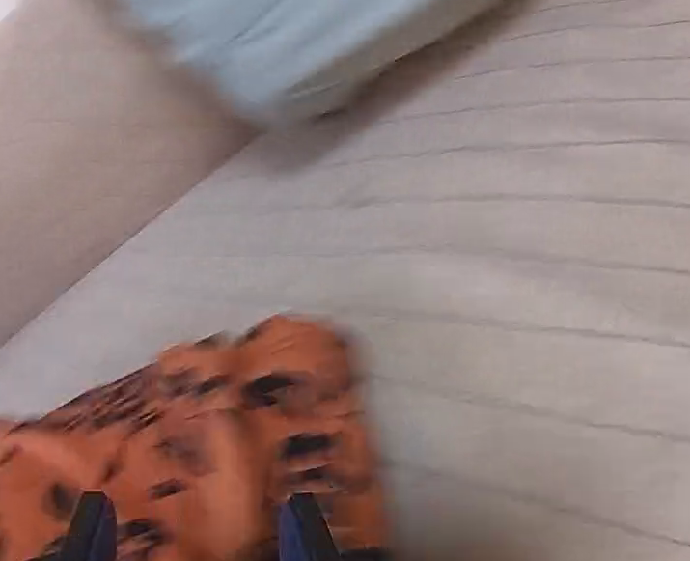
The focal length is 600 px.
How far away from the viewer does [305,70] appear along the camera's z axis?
0.300 m

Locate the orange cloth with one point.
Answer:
(199, 433)

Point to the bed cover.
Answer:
(662,346)

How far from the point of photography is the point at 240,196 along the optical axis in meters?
0.407

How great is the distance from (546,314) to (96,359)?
304mm

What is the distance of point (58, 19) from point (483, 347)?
409mm

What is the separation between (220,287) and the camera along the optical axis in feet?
1.171

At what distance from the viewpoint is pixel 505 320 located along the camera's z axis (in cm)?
23.6

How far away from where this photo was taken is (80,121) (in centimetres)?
42.0

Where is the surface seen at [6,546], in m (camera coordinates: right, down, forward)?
(-0.173, 0.141, 0.249)

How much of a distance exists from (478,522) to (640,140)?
183 mm

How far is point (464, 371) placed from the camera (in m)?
0.233

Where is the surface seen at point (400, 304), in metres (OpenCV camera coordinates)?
(0.026, 0.011, 0.271)

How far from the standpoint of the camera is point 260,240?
36.4cm

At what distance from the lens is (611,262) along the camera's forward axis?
0.735ft

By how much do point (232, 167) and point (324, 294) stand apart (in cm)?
18.2

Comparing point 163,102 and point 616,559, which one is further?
point 163,102

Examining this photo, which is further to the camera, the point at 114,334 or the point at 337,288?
the point at 114,334

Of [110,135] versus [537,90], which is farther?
[110,135]
